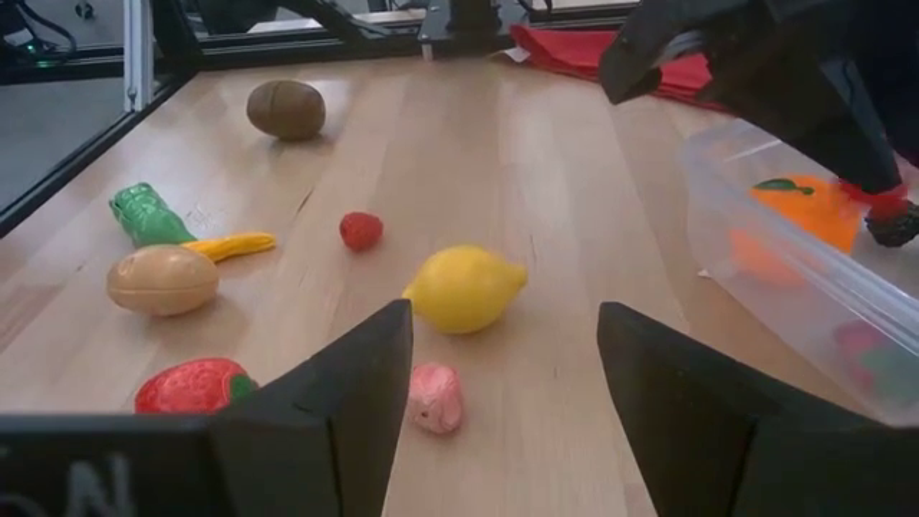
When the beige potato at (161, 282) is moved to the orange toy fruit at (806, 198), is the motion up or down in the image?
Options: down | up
up
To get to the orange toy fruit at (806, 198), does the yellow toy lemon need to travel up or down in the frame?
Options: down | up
up
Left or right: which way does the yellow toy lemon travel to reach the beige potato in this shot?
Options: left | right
left
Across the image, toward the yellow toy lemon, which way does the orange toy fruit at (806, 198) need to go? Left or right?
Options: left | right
left
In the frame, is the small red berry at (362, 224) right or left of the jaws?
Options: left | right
left
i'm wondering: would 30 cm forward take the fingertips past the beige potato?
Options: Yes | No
Yes
